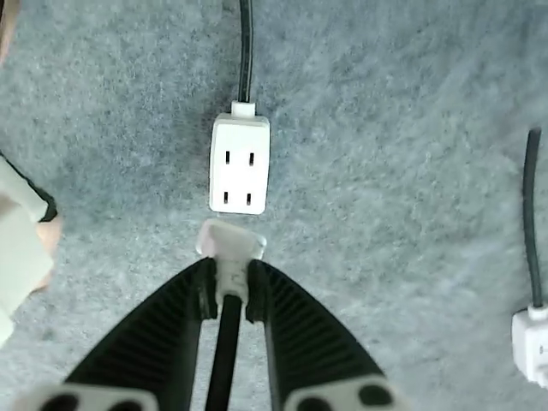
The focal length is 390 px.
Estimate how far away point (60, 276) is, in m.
0.24
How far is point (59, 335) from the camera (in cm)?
26.3
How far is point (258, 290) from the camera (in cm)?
11.6
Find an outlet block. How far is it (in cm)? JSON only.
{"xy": [239, 164], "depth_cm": 19.8}
